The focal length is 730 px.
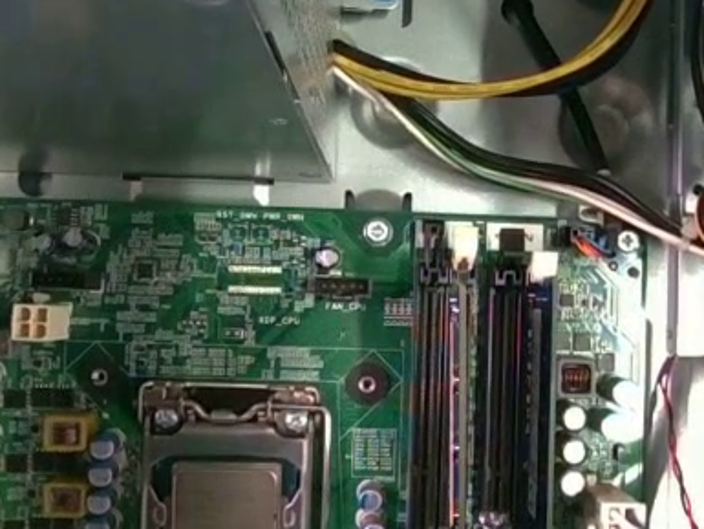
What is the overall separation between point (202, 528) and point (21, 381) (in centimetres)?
6.5

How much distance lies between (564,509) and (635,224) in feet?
0.269

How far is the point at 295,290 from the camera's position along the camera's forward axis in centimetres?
20.9

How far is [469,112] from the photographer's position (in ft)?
0.717

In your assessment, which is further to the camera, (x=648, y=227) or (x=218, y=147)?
(x=648, y=227)

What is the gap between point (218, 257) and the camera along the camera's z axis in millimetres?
210

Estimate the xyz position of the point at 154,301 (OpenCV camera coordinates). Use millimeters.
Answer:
(-55, 10, 210)

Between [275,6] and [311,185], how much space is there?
11.9cm

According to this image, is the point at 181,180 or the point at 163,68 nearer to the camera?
the point at 163,68

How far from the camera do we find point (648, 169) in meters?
0.215

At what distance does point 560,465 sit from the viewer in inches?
7.68

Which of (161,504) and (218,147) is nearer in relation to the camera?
(218,147)

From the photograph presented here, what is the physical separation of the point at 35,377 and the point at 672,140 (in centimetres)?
19.9

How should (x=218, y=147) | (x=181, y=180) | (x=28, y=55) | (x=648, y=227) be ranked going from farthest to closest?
(x=181, y=180), (x=648, y=227), (x=218, y=147), (x=28, y=55)

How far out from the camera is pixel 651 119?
8.51 inches

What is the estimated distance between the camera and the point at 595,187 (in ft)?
0.658

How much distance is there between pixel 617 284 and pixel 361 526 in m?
0.101

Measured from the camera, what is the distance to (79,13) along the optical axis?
91 mm

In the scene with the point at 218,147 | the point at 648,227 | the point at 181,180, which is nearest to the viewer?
the point at 218,147

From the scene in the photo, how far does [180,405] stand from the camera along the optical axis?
0.671 ft

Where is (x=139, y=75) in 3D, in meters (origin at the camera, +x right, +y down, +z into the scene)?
(-0.033, -0.029, 0.117)

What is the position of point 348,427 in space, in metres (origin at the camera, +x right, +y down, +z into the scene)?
(-0.001, 0.046, 0.206)
